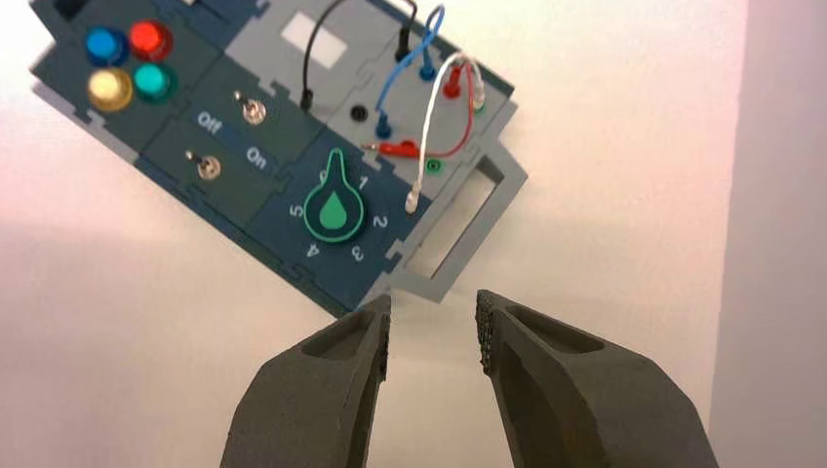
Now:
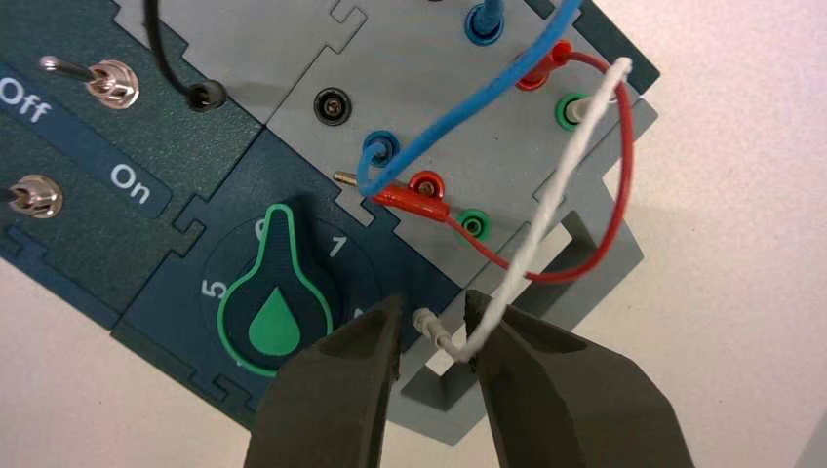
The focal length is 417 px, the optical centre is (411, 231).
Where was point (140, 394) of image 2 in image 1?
[219, 348]
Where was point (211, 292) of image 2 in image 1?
[294, 213]
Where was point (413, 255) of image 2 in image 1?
[404, 184]
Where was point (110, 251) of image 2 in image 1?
[241, 194]
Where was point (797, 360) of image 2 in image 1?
[684, 285]
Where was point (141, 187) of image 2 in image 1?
[261, 159]
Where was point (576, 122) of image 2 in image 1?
[478, 111]
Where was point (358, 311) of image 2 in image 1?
[375, 218]
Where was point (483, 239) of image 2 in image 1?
[439, 172]
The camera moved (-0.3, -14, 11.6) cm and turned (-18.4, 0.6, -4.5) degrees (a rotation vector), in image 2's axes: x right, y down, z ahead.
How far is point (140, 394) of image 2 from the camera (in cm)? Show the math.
In image 1: (219, 348)
Lens distortion: small
With the camera's turn undone = (219, 348) rotated by (18.4, -0.6, 4.5) degrees = (216, 196)
Disparity in y = 196 - 394 = -198 px
Pixels from centre = 196 - 231 = -35 px
Depth = (focal length * move down - pixels from centre * move ahead) / disparity = (417 * (-14) - (-35) * 11.6) / (-198) = (-5838 - (-406)) / (-198) = -5432 / (-198) = 27.4 cm
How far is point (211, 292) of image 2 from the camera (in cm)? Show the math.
In image 1: (294, 213)
Lens distortion: small
With the camera's turn undone = (294, 213) rotated by (18.4, -0.6, 4.5) degrees = (288, 61)
Disparity in y = 61 - 292 = -231 px
Pixels from centre = 61 - 231 = -170 px
Depth = (focal length * move down - pixels from centre * move ahead) / disparity = (417 * (-14) - (-170) * 11.6) / (-231) = (-5838 - (-1972)) / (-231) = -3866 / (-231) = 16.7 cm
